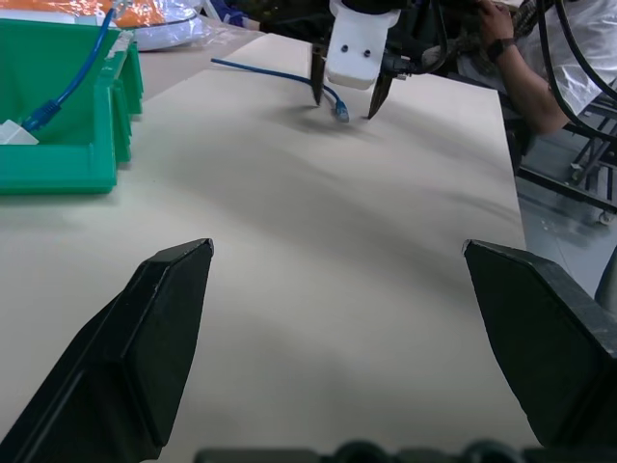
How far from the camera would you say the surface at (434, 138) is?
41.4 centimetres
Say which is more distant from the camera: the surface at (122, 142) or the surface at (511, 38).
the surface at (511, 38)
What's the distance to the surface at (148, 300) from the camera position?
6.8 centimetres
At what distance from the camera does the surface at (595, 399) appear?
6.1 centimetres
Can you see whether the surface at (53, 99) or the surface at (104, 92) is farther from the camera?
the surface at (53, 99)
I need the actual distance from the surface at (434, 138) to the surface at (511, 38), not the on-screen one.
71.1 centimetres
